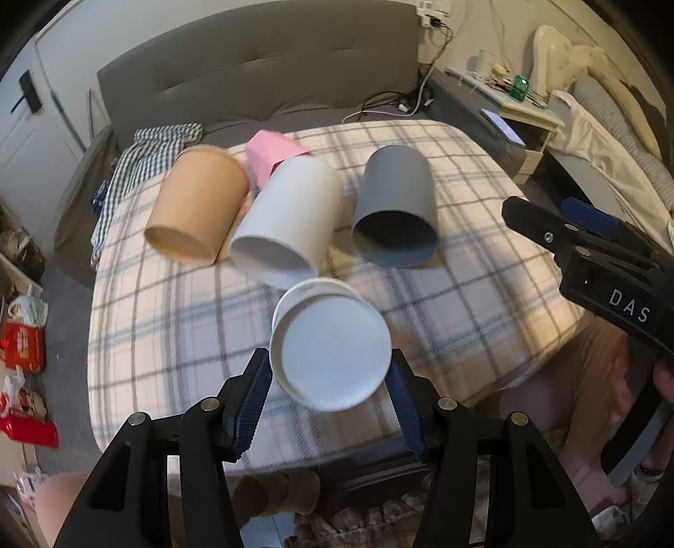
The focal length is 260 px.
(1) Which object has the greater depth, the grey cup seen at (396, 210) or the pink box seen at (268, 149)? Answer in a sentence.
Solution: The pink box is the more distant one.
(2) width of the white cup seen at (282, 238)? Tell me briefly.
Solution: Close to 6.3 centimetres.
(3) camera to the checked cloth seen at (474, 320) distance pls
Tell me briefly.
Solution: 19.8 centimetres from the camera.
(4) For this image, determine the depth of the brown paper tub seen at (202, 194). Answer in a sentence.
Solution: It's roughly 18.4 centimetres from the lens.
(5) what is distance of the white cup seen at (282, 238) to the camera
Tell me briefly.
Solution: 15.8 centimetres from the camera.
